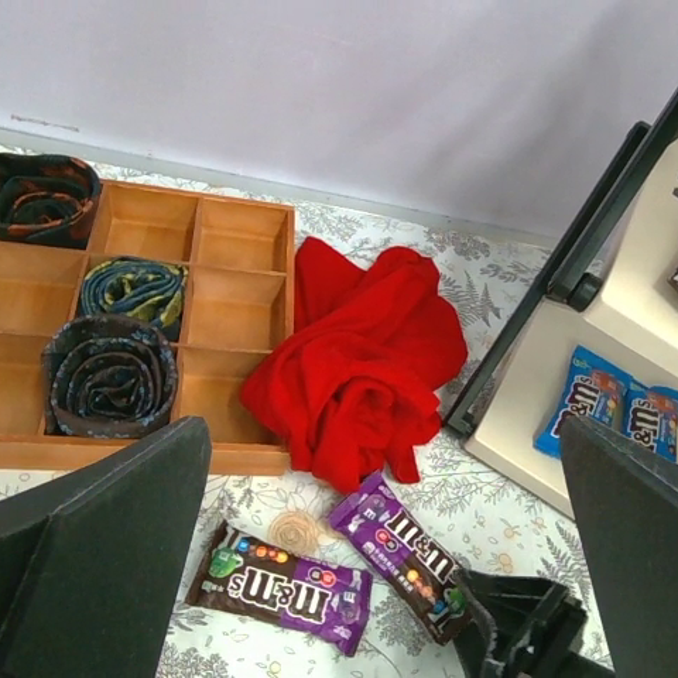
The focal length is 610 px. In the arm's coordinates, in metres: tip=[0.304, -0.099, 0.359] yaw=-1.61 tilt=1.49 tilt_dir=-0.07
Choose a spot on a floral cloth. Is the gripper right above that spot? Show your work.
Floral cloth: at (504, 533)
Going straight down, the gripper lands at: (248, 647)
Offset right in the image ≈ 0.205 m
Offset up in the image ≈ 0.099 m
Image right, in the arm's axes = (cos(yaw), sin(yaw)) = (cos(-1.61), sin(-1.61)) = (-0.039, -0.999)
Image up, in the arm's axes = (-sin(yaw), cos(yaw)) = (0.999, -0.039)
Move = offset right × image right + offset up × image up = 0.205 × (-0.039, -0.999) + 0.099 × (0.999, -0.039) = (0.091, -0.209) m
Goal = tip + move = (0.304, -0.099) + (0.091, -0.209) = (0.395, -0.308) m
Distance to move = √(0.091² + (-0.209)²) = 0.228 m
Lined up (within 0.02 m)? 0.228 ≥ 0.02, so no
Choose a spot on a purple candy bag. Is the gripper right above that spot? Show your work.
Purple candy bag: at (370, 519)
Going straight down, the gripper lands at: (248, 647)
Offset right in the image ≈ 0.080 m
Offset up in the image ≈ 0.093 m
Image right, in the arm's axes = (cos(yaw), sin(yaw)) = (cos(-1.61), sin(-1.61)) = (-0.039, -0.999)
Image up, in the arm's axes = (-sin(yaw), cos(yaw)) = (0.999, -0.039)
Move = offset right × image right + offset up × image up = 0.080 × (-0.039, -0.999) + 0.093 × (0.999, -0.039) = (0.090, -0.084) m
Goal = tip + move = (0.304, -0.099) + (0.090, -0.084) = (0.394, -0.183) m
Distance to move = √(0.090² + (-0.084)²) = 0.123 m
Lined up (within 0.02 m)? 0.123 ≥ 0.02, so no
